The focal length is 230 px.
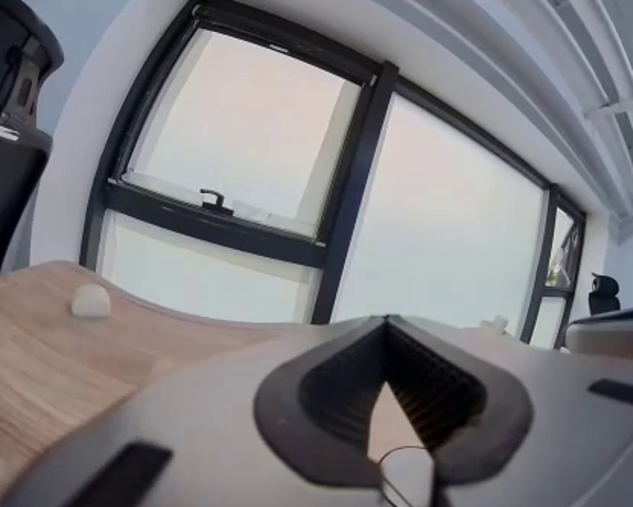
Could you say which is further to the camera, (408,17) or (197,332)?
(408,17)

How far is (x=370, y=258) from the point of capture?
0.973 meters

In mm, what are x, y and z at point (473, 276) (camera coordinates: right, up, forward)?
(873, -165, 1114)

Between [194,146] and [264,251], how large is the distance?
0.459 m

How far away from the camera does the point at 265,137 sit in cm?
80.9

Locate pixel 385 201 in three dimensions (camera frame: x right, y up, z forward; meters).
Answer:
(0.296, 0.222, 0.944)

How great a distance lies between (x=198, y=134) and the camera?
2.511 ft

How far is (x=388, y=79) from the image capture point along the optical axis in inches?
29.81

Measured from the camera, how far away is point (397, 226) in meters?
0.972

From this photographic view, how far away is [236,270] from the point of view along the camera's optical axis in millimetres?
865

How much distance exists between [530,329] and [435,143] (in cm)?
152.2

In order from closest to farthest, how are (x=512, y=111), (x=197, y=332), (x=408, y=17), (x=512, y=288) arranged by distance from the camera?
(x=197, y=332) → (x=408, y=17) → (x=512, y=111) → (x=512, y=288)

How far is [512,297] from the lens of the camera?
1224 mm

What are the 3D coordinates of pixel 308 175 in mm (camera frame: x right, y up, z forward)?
(-40, 296, 863)

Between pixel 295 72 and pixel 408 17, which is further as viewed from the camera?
pixel 295 72

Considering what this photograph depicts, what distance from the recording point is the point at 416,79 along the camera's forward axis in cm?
78.5

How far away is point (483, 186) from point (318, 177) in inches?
37.47

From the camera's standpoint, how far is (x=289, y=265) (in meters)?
0.898

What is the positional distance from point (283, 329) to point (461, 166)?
3.719ft

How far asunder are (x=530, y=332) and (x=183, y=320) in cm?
198.8

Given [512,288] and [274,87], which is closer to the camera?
[274,87]

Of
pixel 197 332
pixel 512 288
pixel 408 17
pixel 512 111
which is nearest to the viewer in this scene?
pixel 197 332

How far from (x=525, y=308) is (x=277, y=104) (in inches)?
78.20
